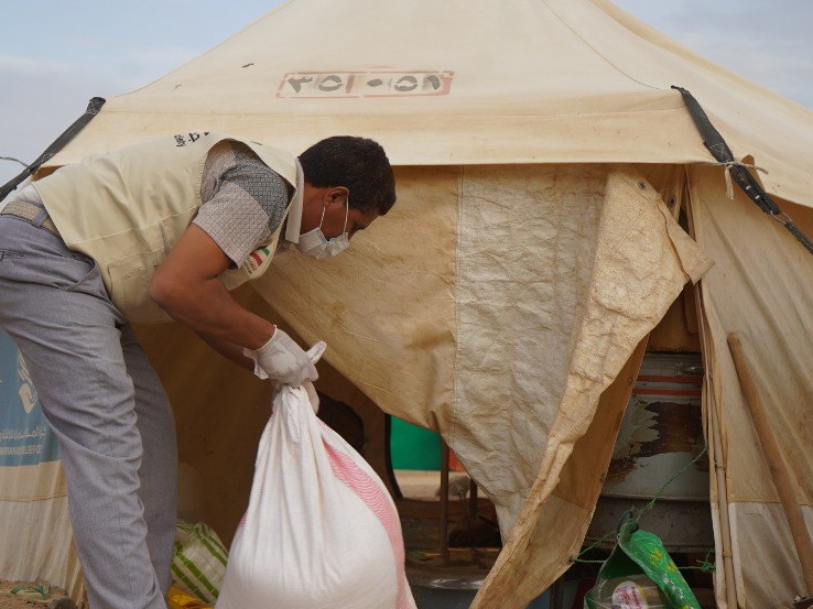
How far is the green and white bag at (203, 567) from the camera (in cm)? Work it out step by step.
Opposite edges: (202, 522), (203, 600)
Real size ≈ 25.6 cm
Size in pixels = √((203 - 202)² + (600 - 522)²) = 78 px
Focal length ≈ 1100 px
Depth = focal length · real size / size in pixels = 1100 · 25.6 / 78 = 361.0 cm
